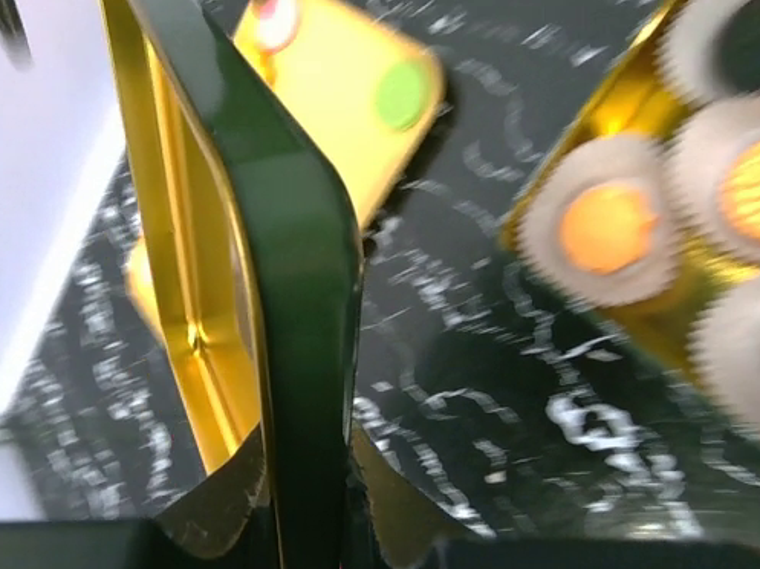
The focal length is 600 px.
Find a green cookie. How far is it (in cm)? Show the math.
Position in the image: (404, 92)
Opposite edges: (381, 117), (425, 73)
Size in the image = sqrt((425 - 381)^2 + (117 - 73)^2) = 62 px
Actual size: about 3.9 cm
Depth = focal length * actual size / size in the image = 600 * 3.9 / 62 = 37.7 cm
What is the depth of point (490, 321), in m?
0.349
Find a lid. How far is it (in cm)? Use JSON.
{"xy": [298, 288], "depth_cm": 7.1}
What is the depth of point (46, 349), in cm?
72.5
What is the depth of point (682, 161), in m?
0.262
